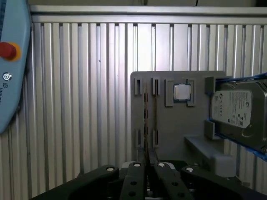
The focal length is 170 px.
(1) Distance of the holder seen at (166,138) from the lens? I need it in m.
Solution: about 0.359 m
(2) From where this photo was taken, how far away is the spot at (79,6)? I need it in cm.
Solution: about 34.4 cm
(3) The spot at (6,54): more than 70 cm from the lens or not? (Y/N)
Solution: N
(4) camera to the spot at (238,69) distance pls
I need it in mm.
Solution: about 360 mm
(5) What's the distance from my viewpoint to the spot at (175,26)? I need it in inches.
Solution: about 13.8 in
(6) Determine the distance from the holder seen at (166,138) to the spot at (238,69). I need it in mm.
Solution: about 218 mm
